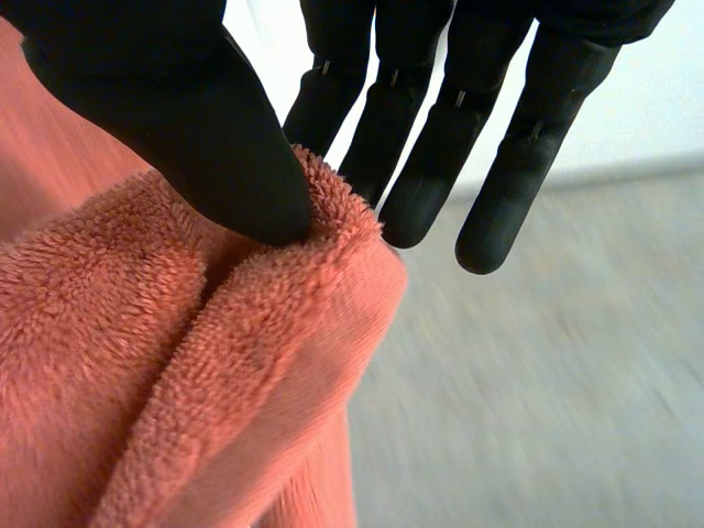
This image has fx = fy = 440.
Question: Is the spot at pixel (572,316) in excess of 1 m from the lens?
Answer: Nope.

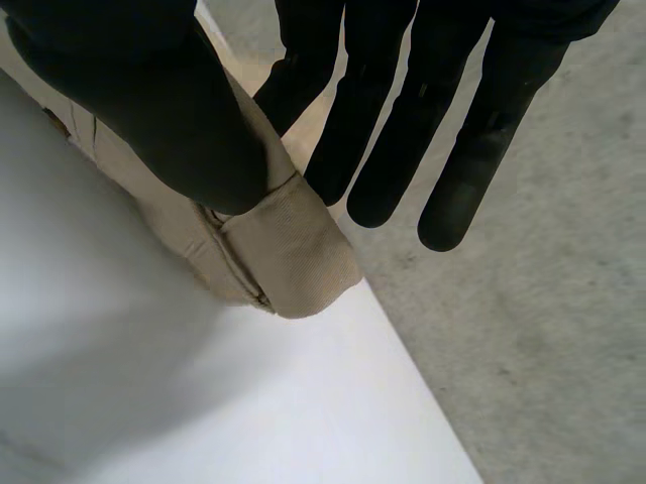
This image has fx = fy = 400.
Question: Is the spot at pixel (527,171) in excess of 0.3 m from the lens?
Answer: Yep.

